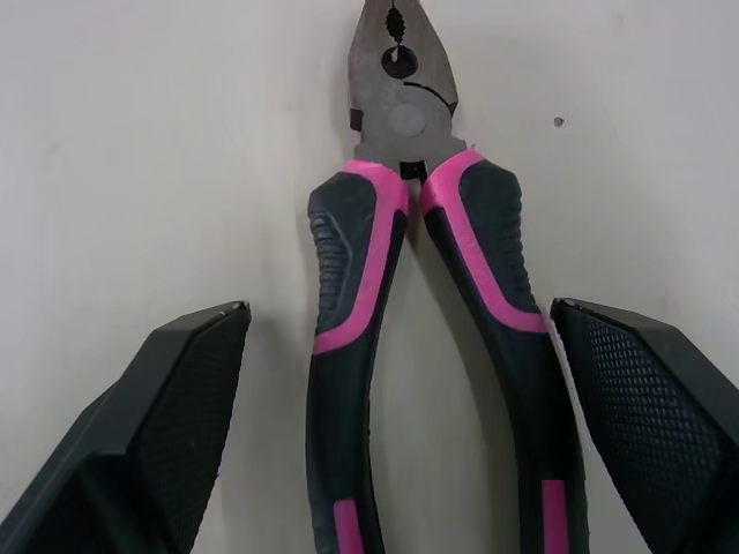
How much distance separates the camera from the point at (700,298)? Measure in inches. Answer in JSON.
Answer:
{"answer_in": 4}
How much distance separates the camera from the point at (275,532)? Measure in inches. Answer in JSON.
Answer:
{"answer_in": 4}
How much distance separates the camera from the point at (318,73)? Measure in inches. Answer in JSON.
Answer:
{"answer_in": 5}
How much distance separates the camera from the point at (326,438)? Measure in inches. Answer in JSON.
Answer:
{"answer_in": 3}
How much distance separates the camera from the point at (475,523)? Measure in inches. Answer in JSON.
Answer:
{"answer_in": 4}
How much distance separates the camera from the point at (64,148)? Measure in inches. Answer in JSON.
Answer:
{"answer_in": 5}
